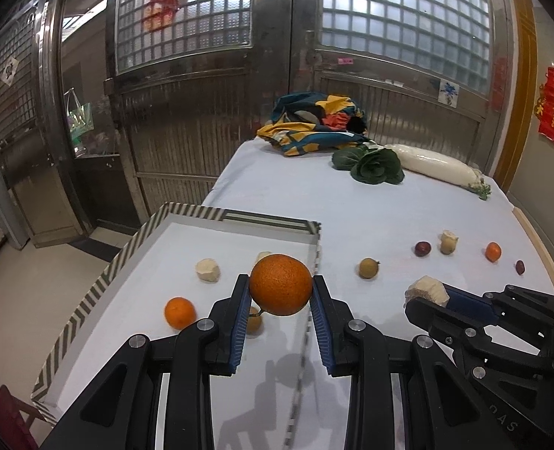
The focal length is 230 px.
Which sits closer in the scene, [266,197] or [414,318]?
[414,318]

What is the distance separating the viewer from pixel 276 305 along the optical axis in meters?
0.100

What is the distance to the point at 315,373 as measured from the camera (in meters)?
0.169

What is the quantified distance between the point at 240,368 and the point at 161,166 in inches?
38.74

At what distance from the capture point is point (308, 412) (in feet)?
0.457

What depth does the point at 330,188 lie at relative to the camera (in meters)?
0.425

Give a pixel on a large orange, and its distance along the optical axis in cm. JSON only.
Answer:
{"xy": [281, 284], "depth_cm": 9.9}

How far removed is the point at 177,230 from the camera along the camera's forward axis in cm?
31.4

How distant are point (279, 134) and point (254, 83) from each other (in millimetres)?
278

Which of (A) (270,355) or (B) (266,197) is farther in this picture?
(B) (266,197)

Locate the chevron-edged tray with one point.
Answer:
(77,313)

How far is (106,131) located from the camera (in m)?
1.038

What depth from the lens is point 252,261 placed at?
27.3 centimetres

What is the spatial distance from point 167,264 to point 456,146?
924 millimetres

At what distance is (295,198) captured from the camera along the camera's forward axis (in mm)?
391

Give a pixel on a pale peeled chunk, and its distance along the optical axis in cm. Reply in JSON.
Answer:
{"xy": [208, 270], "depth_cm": 23.8}

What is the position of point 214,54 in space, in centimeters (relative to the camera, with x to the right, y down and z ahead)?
(-21.1, -57.2, 59.5)

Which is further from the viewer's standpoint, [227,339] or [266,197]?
[266,197]

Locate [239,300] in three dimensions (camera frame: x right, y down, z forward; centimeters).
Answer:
(-1.6, 3.3, 9.5)

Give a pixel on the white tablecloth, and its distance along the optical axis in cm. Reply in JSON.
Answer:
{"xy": [282, 194], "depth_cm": 40.2}

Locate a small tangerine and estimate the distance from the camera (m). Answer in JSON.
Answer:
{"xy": [180, 313], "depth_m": 0.186}

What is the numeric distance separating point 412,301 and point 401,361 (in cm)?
6.9
